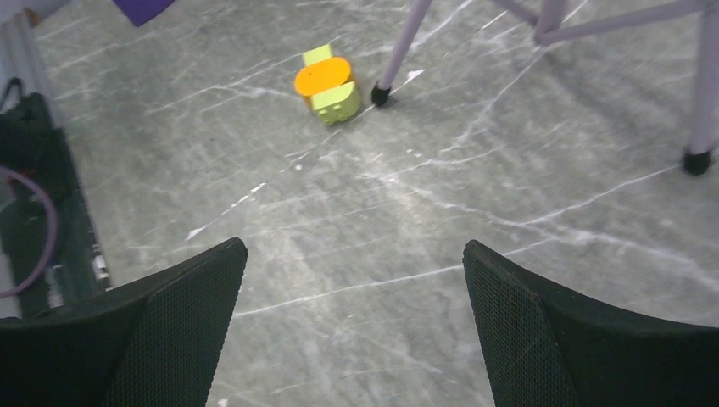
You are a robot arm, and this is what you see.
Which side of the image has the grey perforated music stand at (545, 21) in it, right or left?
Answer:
right
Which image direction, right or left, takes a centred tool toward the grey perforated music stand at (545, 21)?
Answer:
right
